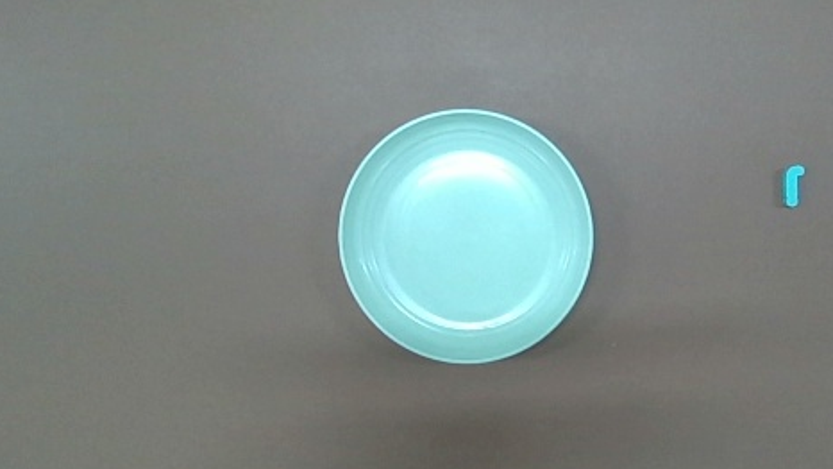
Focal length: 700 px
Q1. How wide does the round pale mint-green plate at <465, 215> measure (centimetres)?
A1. approx. 19.6 centimetres

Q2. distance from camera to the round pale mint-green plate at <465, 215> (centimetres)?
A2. approx. 55.3 centimetres

